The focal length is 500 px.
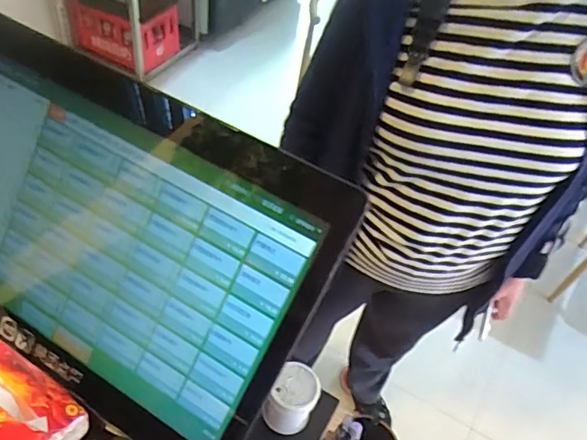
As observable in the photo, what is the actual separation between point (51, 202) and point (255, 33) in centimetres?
225.7

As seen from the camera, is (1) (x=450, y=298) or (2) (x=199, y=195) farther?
(1) (x=450, y=298)

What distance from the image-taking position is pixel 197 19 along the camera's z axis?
221.7 centimetres

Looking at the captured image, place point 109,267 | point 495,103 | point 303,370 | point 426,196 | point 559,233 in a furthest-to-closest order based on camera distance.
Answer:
point 559,233, point 426,196, point 495,103, point 303,370, point 109,267

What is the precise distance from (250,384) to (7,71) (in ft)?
0.949

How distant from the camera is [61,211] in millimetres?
360

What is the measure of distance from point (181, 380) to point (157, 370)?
0.020 m

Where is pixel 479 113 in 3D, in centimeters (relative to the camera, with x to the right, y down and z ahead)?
(22.2, -12.6, 65.0)

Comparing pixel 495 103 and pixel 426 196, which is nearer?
pixel 495 103

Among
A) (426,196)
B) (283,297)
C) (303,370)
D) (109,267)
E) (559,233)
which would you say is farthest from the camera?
(559,233)

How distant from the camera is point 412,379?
143.4 cm

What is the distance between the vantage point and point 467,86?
638 mm

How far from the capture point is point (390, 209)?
73.5 cm

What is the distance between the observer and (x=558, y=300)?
1.708 metres

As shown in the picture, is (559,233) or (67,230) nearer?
(67,230)

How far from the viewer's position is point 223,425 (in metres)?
0.322

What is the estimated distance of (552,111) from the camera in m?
0.633

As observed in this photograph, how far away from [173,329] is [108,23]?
1963 millimetres

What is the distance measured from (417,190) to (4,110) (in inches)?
20.27

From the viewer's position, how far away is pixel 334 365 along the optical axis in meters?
1.464

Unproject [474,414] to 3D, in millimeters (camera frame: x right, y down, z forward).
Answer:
(504, 554, 1419)

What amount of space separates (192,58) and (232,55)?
0.200 metres

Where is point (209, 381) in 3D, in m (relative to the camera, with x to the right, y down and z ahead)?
(-0.057, 0.110, 0.326)
